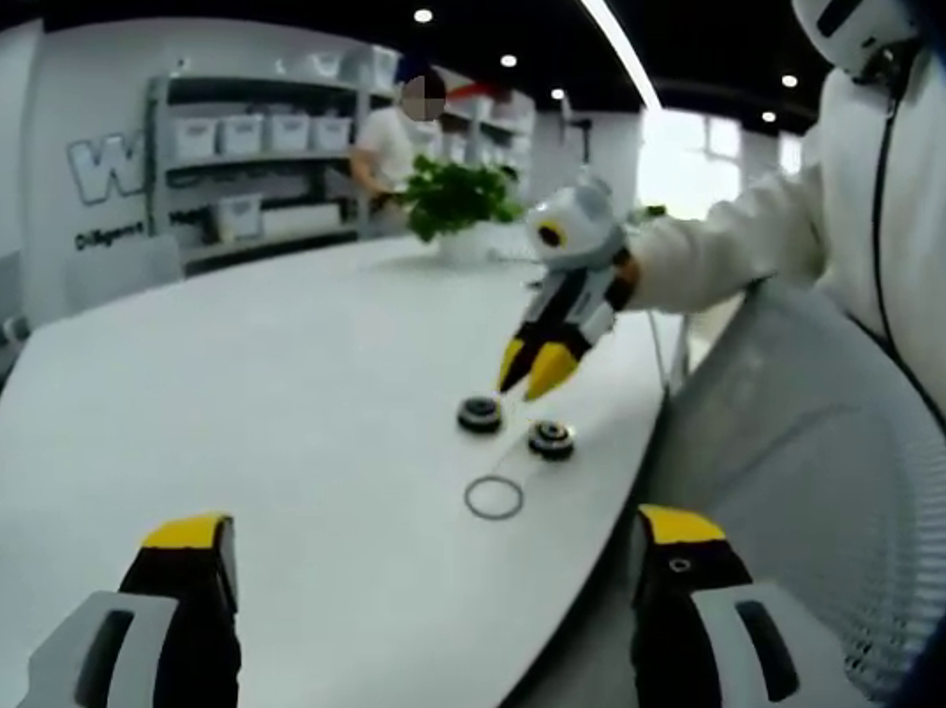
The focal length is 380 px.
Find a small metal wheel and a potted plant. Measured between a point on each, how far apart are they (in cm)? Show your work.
Small metal wheel: at (550, 439), depth ≈ 29.6 cm
Potted plant: at (448, 201), depth ≈ 91.8 cm
Offset across the image ≈ 44.9 cm
Depth offset = 91.8 - 29.6 = 62.2 cm
Distance = sqrt(offset across the image^2 + depth offset^2) = sqrt(44.9^2 + 62.2^2) = 76.7 cm
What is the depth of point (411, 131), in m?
1.584
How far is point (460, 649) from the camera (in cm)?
15.1
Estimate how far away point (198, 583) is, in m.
0.060
